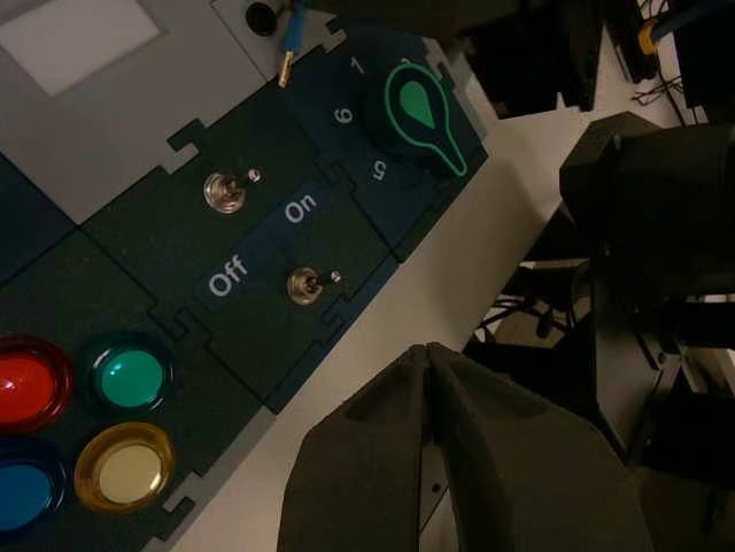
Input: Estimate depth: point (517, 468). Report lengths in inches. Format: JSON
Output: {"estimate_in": 2.8}
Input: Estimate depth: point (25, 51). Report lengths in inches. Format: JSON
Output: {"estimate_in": 6.8}
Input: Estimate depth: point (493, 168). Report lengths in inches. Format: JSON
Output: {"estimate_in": 17.0}
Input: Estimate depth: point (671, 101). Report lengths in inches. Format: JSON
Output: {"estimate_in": 29.6}
